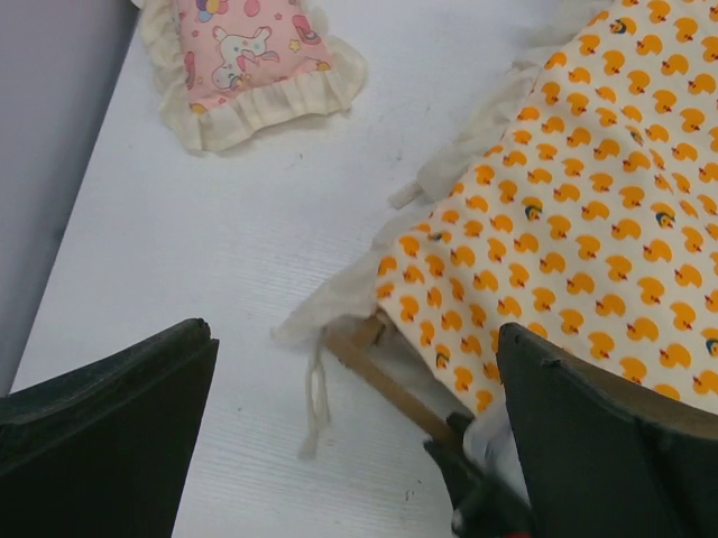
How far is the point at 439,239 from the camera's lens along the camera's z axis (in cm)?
32.5

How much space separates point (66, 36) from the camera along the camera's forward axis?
1.419 ft

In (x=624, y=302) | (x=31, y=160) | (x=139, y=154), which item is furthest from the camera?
(x=139, y=154)

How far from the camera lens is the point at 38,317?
0.44 meters

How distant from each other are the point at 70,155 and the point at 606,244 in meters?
0.48

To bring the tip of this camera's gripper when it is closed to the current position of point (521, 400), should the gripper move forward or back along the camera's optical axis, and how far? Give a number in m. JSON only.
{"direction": "back", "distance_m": 0.025}

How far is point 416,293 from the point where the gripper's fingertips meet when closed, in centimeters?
17.5

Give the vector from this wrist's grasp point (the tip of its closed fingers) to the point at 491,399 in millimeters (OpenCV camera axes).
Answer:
(87, 65, 158)

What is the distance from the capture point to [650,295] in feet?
0.95

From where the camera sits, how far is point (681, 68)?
331 millimetres

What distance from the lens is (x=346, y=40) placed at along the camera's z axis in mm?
501

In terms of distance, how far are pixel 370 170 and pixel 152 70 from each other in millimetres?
241

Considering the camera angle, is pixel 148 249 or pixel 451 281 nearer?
pixel 451 281

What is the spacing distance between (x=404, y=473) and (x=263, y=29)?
0.42m

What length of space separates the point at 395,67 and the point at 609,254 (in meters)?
0.30

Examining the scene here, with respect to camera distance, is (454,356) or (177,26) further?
(177,26)

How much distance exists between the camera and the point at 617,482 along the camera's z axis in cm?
7.5

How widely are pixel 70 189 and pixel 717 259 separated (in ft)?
1.78

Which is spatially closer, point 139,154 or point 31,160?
point 31,160

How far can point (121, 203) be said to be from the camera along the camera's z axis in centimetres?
46.4

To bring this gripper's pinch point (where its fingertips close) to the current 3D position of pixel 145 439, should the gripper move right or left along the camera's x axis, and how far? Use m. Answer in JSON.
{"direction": "left", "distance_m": 0.045}

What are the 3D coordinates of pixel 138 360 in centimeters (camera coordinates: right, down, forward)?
(-4.8, 2.0, 10.6)

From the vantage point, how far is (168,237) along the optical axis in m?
0.46

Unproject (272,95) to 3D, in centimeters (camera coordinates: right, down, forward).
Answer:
(-8.1, -16.2, 45.7)

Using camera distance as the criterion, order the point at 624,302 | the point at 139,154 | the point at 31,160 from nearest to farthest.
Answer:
the point at 624,302, the point at 31,160, the point at 139,154

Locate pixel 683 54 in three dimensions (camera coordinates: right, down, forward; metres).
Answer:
(0.226, -0.149, 0.330)

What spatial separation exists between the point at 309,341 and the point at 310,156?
18.0cm
